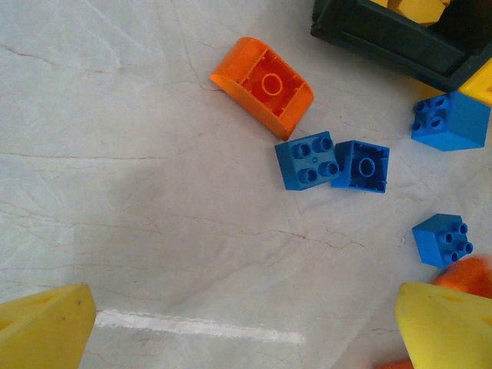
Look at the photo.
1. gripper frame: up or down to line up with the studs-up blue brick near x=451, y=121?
You'd move up.
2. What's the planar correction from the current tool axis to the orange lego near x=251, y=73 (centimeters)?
Move the gripper 0.5 cm to the right and 5.4 cm up.
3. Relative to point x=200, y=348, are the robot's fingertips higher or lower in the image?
In the image, the robot's fingertips appear higher than point x=200, y=348.
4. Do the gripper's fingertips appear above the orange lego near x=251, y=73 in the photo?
No.
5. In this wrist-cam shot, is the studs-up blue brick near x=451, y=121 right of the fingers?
Yes
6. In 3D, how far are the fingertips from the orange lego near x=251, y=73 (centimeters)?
12.9 cm in a straight line.
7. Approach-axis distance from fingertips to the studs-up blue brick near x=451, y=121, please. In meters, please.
0.142 m or so.
